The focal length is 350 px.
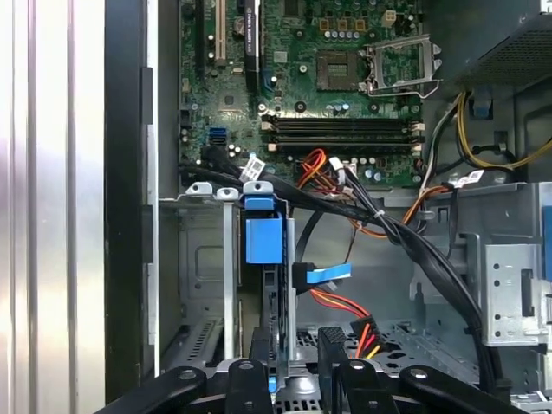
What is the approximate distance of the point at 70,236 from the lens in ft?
1.147

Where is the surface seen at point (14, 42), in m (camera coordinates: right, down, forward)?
(-0.270, -0.170, 0.351)

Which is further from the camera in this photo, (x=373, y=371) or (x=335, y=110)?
(x=335, y=110)

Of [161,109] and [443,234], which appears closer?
[161,109]

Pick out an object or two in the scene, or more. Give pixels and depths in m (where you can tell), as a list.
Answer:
- loose blue-ended wire (321,276)
- disk (263,240): 0.201 m

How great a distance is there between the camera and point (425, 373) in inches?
4.30

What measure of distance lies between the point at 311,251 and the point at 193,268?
123 millimetres

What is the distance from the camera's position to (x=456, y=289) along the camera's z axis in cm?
23.8

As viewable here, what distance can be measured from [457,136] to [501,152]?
0.070 m

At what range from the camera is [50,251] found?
348 mm

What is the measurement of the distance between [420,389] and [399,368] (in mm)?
186

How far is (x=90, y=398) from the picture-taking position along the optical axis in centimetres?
34.6

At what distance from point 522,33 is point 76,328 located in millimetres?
461

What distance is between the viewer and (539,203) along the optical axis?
207mm

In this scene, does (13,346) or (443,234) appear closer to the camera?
(443,234)

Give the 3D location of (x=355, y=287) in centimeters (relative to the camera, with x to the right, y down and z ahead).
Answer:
(8.4, 8.5, 36.1)

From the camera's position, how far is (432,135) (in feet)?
1.149

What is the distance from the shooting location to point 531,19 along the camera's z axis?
0.731 feet
